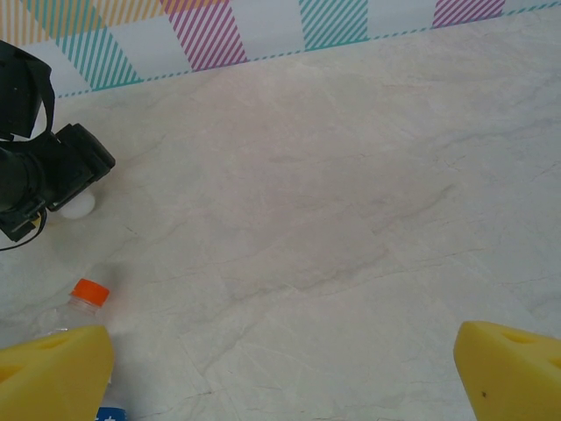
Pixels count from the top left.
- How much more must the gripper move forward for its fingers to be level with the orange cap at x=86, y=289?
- Close to 18.5 cm.
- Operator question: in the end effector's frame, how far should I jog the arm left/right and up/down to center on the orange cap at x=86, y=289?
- The alignment correction needed for the orange cap at x=86, y=289 in the gripper's own frame is 17.9 cm left and 13.3 cm down.
